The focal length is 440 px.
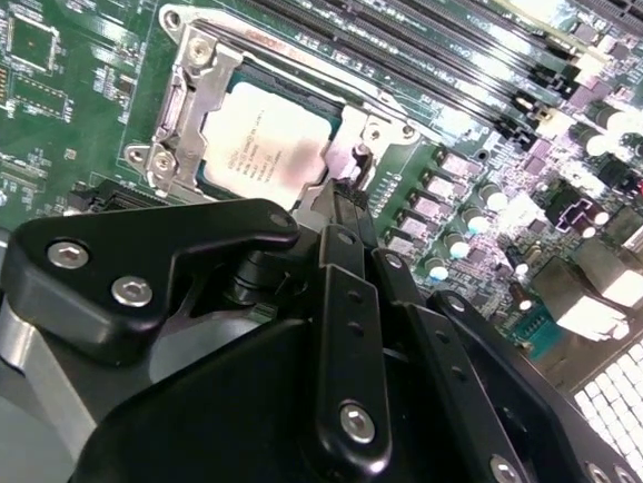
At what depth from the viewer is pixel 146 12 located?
0.486 ft

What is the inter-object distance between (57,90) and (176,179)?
0.181 ft

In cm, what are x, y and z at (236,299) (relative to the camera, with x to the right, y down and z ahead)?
(-2.1, 1.5, 11.0)

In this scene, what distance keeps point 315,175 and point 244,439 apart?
12.3 centimetres

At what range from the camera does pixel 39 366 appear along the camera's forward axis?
71mm

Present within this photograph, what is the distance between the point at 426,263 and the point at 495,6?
10.5 centimetres

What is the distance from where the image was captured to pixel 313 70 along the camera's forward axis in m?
0.156

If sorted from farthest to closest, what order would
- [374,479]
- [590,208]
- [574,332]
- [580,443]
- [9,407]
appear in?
[574,332], [590,208], [9,407], [580,443], [374,479]

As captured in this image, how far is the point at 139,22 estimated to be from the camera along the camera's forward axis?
0.492ft

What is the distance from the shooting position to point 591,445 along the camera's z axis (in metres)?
0.090

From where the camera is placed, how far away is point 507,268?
0.673 ft

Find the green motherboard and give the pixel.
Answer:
(77, 135)

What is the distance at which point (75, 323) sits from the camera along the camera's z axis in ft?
0.224

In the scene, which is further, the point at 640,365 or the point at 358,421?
the point at 640,365

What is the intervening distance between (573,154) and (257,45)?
5.07 inches

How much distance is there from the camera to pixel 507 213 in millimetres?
190

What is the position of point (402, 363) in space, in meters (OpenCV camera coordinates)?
(0.017, 0.026, 0.094)

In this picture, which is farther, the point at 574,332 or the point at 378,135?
the point at 574,332
